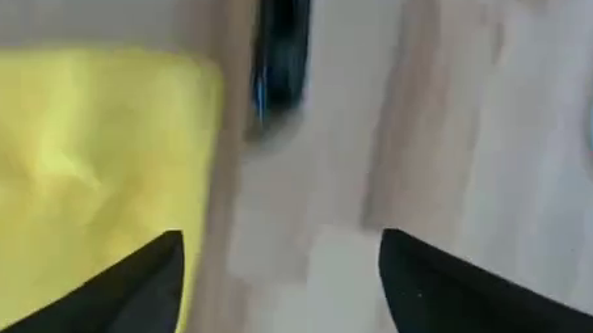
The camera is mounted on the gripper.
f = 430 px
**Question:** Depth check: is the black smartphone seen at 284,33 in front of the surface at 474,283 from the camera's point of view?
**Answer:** no

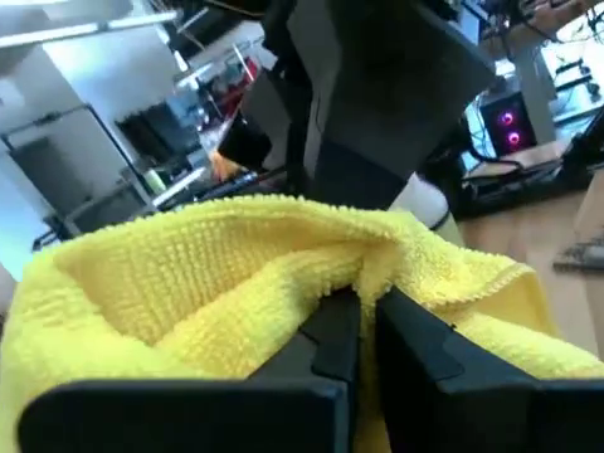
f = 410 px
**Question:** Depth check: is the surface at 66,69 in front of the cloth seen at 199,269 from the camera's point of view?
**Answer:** no

